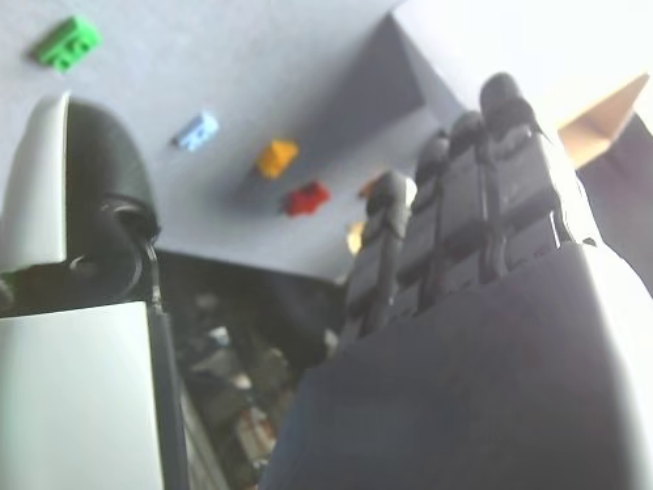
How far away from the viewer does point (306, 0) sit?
Roughly 325 millimetres.
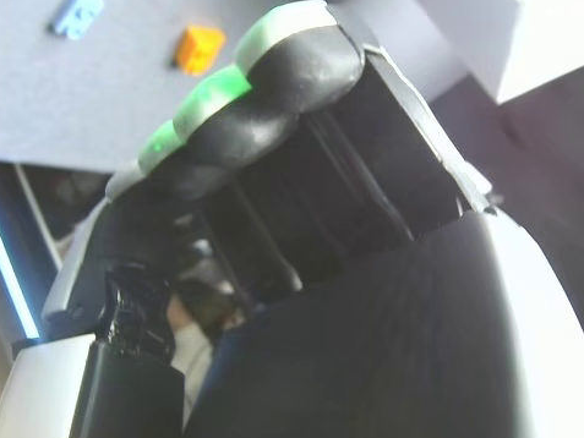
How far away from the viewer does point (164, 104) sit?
Roughly 395 millimetres.
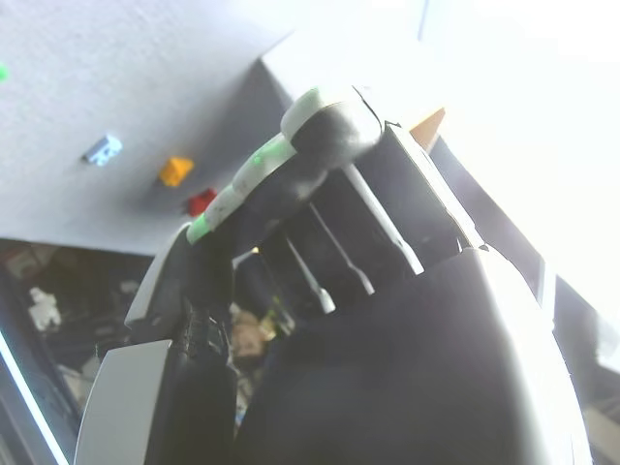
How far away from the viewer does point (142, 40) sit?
Roughly 268 millimetres.
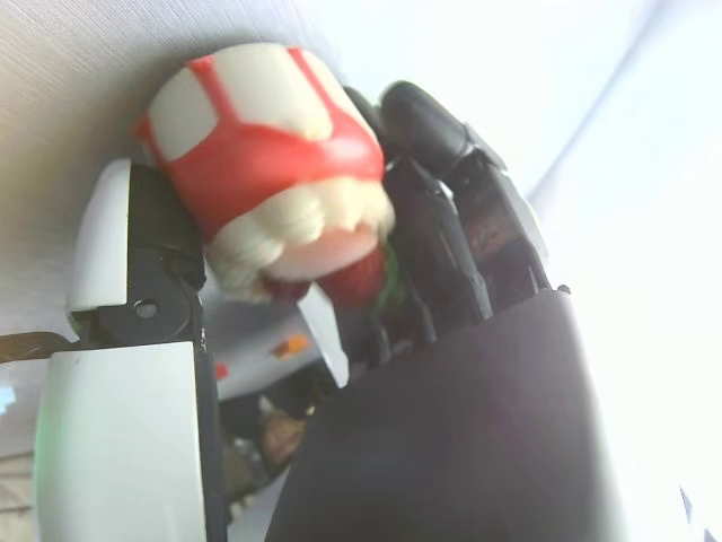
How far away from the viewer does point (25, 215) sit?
Roughly 114 millimetres.
